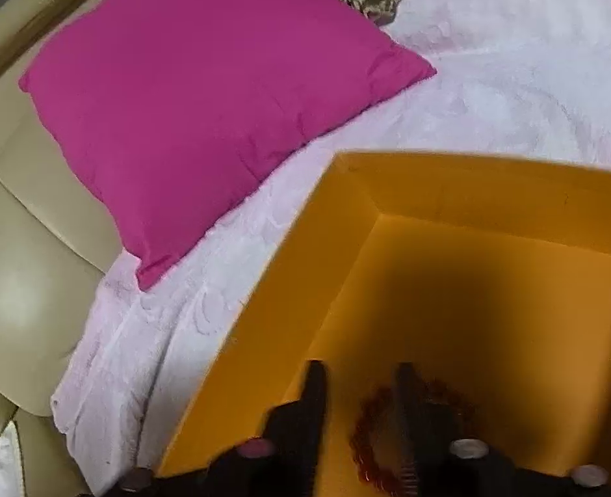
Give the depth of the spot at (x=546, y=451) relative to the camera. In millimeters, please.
132 mm
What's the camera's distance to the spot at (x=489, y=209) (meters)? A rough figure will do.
0.20 m
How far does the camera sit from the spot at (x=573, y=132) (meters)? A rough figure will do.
0.24 m
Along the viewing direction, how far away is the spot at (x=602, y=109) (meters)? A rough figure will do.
0.24 m
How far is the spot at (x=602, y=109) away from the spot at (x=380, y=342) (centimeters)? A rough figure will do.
25 cm
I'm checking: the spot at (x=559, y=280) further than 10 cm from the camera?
yep
